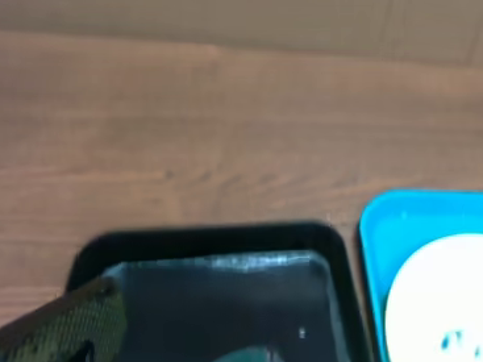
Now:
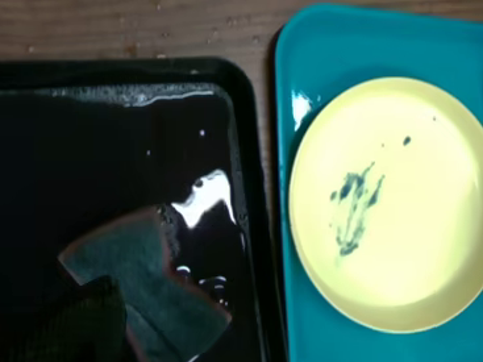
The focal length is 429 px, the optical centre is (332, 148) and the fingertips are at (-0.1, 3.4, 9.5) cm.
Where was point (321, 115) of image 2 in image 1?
[407, 263]
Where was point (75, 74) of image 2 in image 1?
[210, 242]
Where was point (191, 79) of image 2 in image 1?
[294, 247]
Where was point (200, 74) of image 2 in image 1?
[301, 240]
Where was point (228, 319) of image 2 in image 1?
out of view
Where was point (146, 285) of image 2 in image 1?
out of view
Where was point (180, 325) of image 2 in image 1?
out of view
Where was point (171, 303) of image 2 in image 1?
out of view
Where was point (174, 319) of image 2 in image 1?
out of view
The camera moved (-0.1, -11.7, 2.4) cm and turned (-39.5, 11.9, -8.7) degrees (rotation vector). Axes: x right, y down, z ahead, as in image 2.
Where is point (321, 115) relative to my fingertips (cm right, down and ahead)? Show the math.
Same point in image 1: (407, 263)
Lens distortion: small
Corrected for the turn = (407, 263) rotated by (39.5, -11.9, 8.7) degrees = (321, -43)
Shift in y = -43 − 115 = -158 px
Pixels from centre = -43 − 148 = -191 px
Depth = (focal length × move down − pixels from centre × move ahead) ÷ shift = (429 × (-11.7) − (-191) × 2.4) ÷ (-158) = (-5019.3 − (-458.4)) ÷ (-158) = -4560.9 ÷ (-158) = 28.9 cm
Right of the camera = (x − centre x) × depth ÷ focal length = (321 − 332) × 28.9 ÷ 429 = -0.7 cm
Down from the camera = (y − centre y) × depth ÷ focal length = (115 − 148) × 28.9 ÷ 429 = -2.2 cm
Offset = (right, down, depth) − fingertips = (-0.7, -2.2, 28.9) − (-0.1, 3.4, 9.5) = (-0.6, -5.6, 19.4) cm
If I closed now, would that point be between the fingertips? no
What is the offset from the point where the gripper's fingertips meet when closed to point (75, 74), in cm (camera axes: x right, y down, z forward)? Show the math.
Same point in image 1: (210, 242)
Lens distortion: small
Corrected for the turn = (210, 242) rotated by (39.5, -11.9, 8.7) degrees = (91, -112)
Shift in y = -112 − 74 = -186 px
Pixels from centre = -112 − 148 = -260 px
Depth = (focal length × move down − pixels from centre × move ahead) ÷ shift = (429 × (-11.7) − (-260) × 2.4) ÷ (-186) = (-5019.3 − (-624)) ÷ (-186) = -4395.3 ÷ (-186) = 23.6 cm
Right of the camera ≈ -14.2 cm
Down from the camera ≈ -4.2 cm
Offset = (right, down, depth) − fingertips = (-14.2, -4.2, 23.6) − (-0.1, 3.4, 9.5) = (-14.1, -7.6, 14.1) cm
If I closed now, would that point be between the fingertips? no
